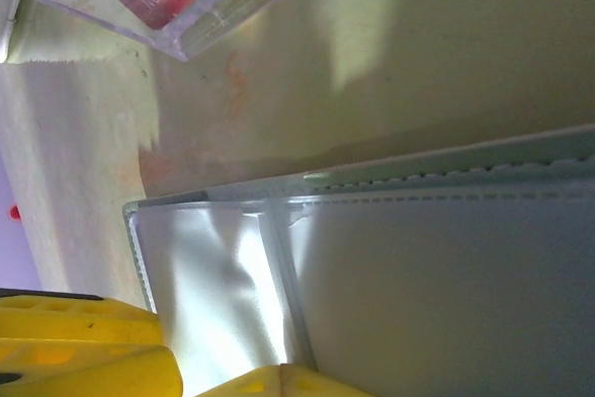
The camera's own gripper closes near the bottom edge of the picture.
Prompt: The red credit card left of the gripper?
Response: yes

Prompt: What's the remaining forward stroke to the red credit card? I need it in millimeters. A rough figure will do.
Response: 27

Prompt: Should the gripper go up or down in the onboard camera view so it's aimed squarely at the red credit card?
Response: up

